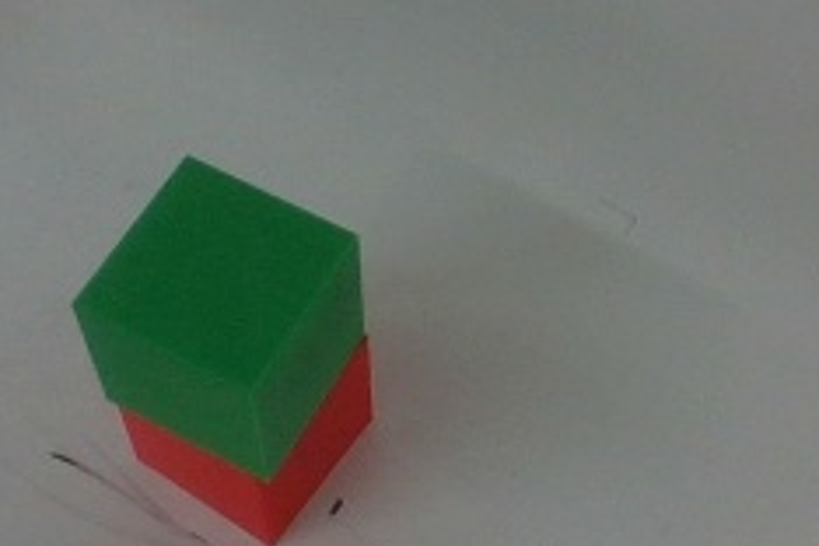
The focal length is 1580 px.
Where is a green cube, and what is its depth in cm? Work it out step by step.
Position in the image: (222, 309)
Endpoints: (114, 256), (338, 372)
Size in the image = √((338 - 114)² + (372 - 256)²) = 252 px
Real size ≈ 6.6 cm
Distance = focal length · real size / size in the image = 1580 · 6.6 / 252 = 41.4 cm
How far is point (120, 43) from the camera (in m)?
0.56
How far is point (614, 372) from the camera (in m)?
0.48
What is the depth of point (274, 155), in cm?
53.4
